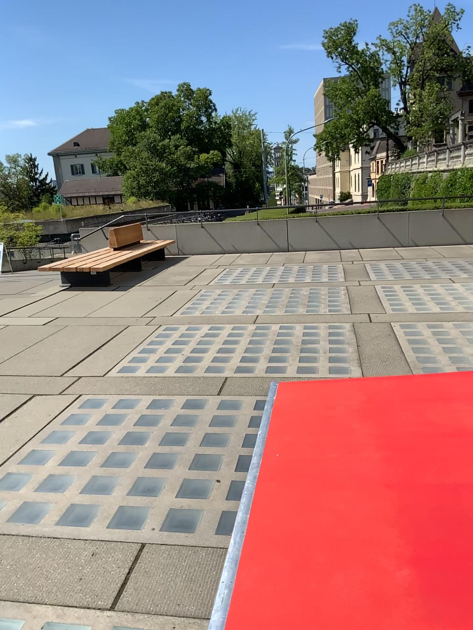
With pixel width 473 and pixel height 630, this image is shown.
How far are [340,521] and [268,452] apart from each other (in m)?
0.77

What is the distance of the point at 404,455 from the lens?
9.12 feet

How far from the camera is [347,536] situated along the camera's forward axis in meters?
2.22

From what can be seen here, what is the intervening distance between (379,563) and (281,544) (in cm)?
41

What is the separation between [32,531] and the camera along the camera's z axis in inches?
95.2

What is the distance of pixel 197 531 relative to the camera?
244 centimetres

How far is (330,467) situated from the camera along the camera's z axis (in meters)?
2.76

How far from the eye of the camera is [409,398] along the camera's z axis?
11.3 ft

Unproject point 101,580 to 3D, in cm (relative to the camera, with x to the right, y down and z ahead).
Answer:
(-56, 114, 219)

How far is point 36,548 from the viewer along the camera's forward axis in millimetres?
2348

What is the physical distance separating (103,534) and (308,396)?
1837 millimetres

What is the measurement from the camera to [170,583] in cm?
213

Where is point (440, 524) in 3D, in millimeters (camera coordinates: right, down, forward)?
(873, 919, 2225)

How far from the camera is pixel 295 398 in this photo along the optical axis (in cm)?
377

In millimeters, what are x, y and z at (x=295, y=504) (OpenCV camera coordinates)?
(285, 932, 2484)
